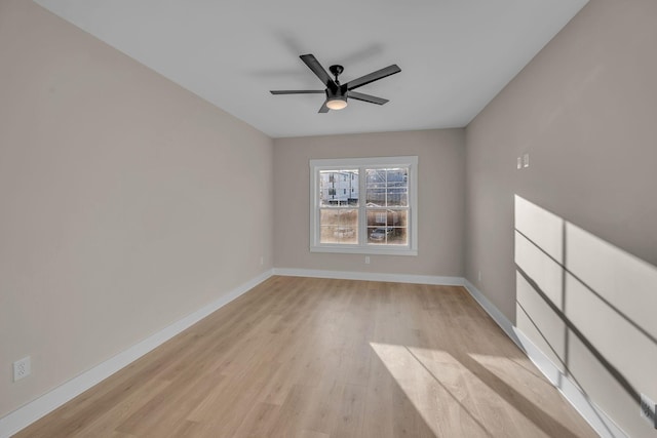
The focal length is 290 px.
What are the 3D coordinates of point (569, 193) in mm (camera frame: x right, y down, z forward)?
(1672, -178, 1987)

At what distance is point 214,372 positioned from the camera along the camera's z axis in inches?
92.2

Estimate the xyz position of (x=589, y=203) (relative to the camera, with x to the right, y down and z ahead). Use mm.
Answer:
(1631, -96, 1786)

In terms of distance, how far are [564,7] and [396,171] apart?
11.0 feet

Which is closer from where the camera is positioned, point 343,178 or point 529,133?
point 529,133

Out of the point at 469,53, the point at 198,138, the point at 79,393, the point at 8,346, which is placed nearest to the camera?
the point at 8,346

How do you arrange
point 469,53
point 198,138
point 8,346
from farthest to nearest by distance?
point 198,138 → point 469,53 → point 8,346

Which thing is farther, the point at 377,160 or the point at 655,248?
the point at 377,160

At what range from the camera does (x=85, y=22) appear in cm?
202

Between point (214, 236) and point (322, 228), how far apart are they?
2.25 meters

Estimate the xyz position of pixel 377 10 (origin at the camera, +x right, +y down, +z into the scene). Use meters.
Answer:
(0.33, -1.40, 1.93)

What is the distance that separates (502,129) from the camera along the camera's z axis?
3211mm

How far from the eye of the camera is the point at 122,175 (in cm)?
242

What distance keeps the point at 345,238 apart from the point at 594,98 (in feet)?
13.3

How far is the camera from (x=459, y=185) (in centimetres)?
486

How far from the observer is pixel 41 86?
72.8 inches

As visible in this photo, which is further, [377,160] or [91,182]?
[377,160]

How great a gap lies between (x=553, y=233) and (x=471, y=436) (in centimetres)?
154

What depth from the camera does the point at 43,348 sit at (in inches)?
73.8

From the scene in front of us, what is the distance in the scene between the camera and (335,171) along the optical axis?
5.42m

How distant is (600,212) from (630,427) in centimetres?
114

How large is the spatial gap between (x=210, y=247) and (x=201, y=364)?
1.54 meters

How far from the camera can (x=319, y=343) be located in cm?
284
